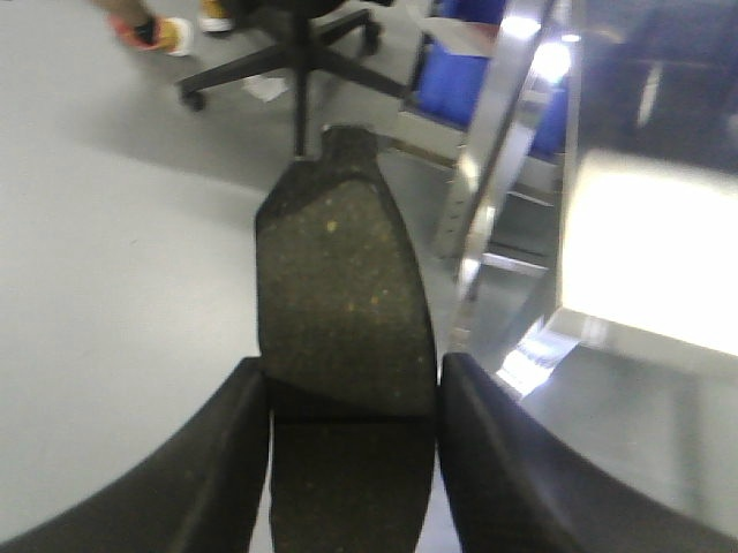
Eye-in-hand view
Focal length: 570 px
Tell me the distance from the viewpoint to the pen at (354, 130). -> Can't see any pen
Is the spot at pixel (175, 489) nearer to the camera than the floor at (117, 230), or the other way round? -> The spot at pixel (175, 489)
